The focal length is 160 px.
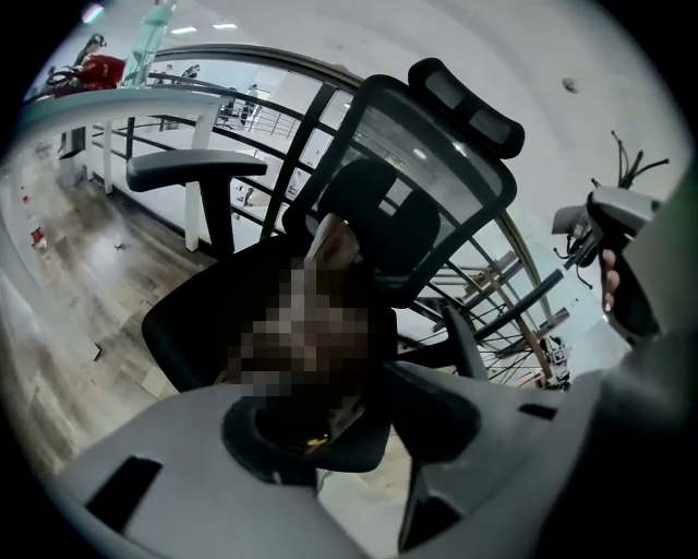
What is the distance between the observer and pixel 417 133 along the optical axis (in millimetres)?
322

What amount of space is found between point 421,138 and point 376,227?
26.9 cm

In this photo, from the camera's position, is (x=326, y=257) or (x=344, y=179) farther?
(x=344, y=179)

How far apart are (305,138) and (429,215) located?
558 millimetres

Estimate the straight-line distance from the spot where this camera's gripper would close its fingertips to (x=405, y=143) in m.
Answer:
0.475

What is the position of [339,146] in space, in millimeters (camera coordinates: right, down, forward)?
(-29, -335, 349)

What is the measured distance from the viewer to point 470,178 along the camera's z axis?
0.343 meters

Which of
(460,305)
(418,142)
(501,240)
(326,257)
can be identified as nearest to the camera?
(326,257)

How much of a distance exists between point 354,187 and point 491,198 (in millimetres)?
384

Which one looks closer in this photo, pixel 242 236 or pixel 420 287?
pixel 420 287

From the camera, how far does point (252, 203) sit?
2.548 ft

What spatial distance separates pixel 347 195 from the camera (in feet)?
1.291

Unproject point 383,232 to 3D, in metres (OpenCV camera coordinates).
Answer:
(0.085, -0.125, 0.420)

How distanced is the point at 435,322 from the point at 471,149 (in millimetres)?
1194

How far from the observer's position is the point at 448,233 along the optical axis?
399mm

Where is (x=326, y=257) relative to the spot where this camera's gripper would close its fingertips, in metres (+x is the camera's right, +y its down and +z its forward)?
(-0.051, -0.092, 0.174)

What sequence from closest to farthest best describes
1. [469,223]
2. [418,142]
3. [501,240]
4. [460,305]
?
[418,142] < [469,223] < [501,240] < [460,305]

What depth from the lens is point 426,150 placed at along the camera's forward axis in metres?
0.335

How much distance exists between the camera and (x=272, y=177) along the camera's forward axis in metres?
0.667

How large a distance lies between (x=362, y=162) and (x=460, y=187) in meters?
0.268

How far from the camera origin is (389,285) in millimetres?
490

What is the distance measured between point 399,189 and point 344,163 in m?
0.155

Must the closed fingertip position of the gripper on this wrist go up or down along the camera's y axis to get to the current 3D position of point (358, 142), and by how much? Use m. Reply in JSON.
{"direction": "up", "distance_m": 0.398}

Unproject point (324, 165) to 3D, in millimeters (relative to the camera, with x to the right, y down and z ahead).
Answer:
(-67, -289, 365)

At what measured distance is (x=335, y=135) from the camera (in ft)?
1.108

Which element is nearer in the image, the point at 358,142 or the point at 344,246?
the point at 344,246

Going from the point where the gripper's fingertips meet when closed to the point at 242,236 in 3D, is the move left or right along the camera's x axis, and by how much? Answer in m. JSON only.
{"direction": "left", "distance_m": 0.660}
